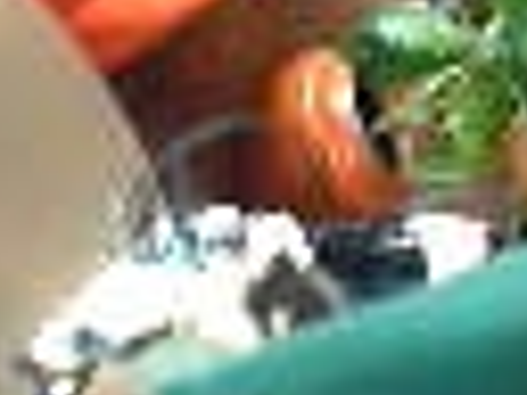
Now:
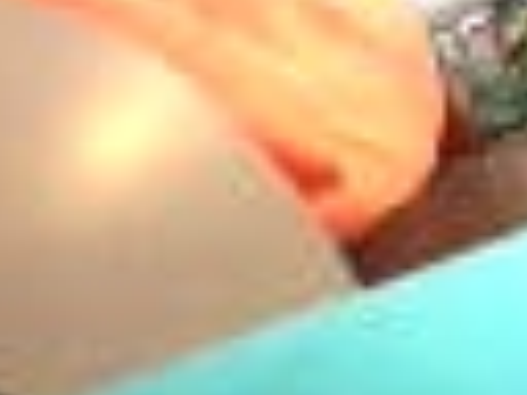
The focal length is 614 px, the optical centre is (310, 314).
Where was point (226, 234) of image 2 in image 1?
out of view
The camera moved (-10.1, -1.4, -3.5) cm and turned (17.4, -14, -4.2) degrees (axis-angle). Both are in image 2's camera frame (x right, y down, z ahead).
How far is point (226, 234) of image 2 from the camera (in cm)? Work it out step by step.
In image 1: out of view, so can't triangulate
Estimated depth ~ 61.2 cm
